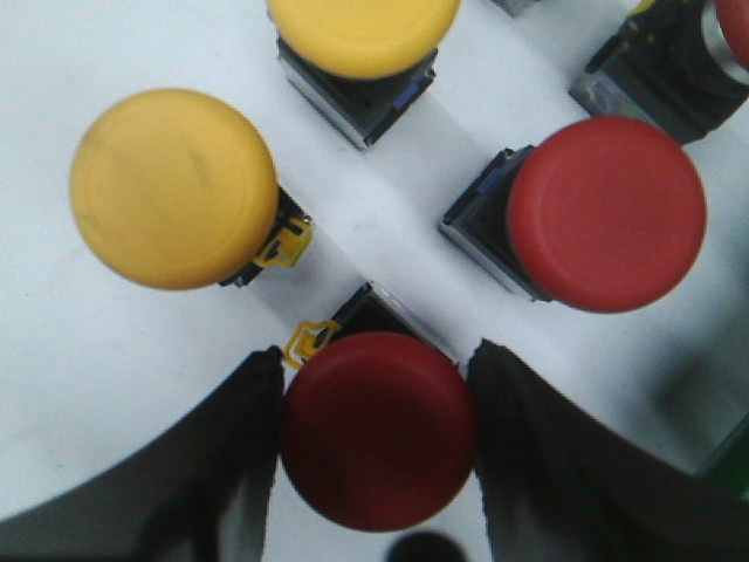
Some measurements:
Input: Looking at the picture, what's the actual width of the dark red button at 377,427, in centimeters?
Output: 3.8 centimeters wide.
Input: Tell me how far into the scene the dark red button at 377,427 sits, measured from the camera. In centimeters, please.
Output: Roughly 10.9 centimeters.
